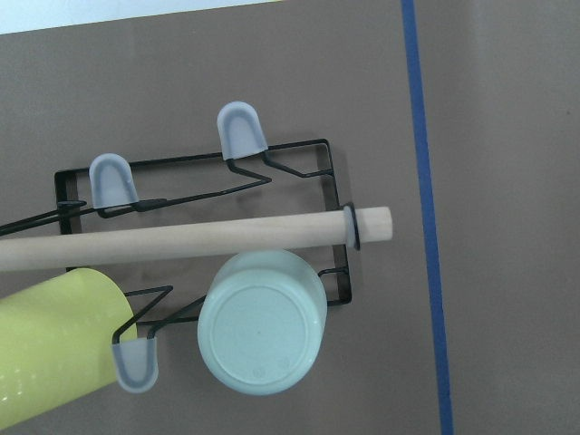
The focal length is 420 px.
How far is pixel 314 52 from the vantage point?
1.117ft

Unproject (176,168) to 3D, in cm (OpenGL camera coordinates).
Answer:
(-9.4, 4.2, -34.7)

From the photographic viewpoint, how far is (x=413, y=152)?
337mm

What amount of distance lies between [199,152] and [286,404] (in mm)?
219

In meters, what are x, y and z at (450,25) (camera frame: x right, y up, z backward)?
(0.128, 0.154, -0.334)

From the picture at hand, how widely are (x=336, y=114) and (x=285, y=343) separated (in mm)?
211

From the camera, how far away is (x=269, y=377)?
18.8cm

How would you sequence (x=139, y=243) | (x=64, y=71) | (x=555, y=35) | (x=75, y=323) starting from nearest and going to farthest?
1. (x=139, y=243)
2. (x=75, y=323)
3. (x=555, y=35)
4. (x=64, y=71)

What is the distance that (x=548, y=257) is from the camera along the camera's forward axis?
13.06 inches

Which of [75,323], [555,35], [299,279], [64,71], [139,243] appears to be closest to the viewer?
[139,243]

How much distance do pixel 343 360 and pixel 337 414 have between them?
4.5 centimetres

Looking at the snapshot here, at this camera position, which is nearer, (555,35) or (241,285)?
(241,285)

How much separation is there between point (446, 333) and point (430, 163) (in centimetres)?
13.7

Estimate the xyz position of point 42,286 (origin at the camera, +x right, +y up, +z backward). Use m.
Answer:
(-0.140, -0.038, -0.236)

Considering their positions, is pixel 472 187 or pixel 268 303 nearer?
pixel 268 303

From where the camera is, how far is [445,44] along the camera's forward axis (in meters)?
0.33

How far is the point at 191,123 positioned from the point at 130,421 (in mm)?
256

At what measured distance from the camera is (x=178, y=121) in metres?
0.35

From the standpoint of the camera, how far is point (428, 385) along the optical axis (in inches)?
13.34

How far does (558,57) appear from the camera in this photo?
1.079ft

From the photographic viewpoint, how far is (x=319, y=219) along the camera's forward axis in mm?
167

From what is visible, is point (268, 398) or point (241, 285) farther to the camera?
point (268, 398)

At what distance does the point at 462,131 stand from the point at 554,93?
0.251ft
